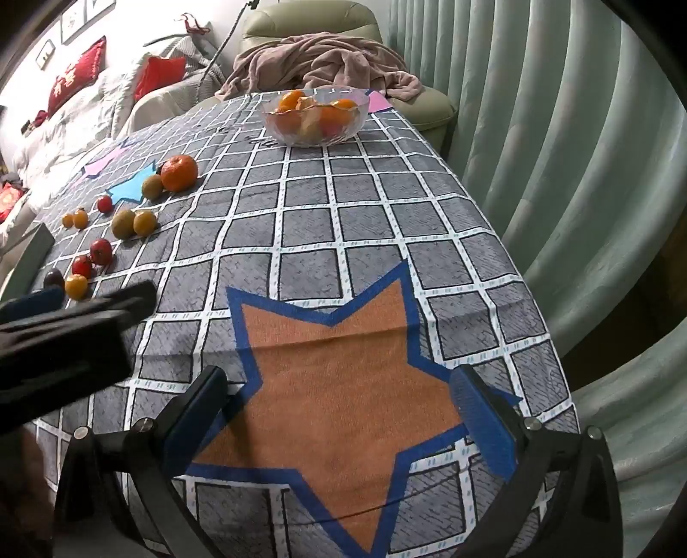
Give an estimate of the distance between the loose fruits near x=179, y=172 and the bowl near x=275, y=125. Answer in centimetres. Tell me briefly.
Around 11.0 centimetres, point to point.
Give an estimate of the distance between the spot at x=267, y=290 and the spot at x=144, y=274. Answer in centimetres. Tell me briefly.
Around 9.8 centimetres, point to point.
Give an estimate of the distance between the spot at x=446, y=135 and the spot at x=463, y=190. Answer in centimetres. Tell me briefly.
Around 80.5 centimetres, point to point.
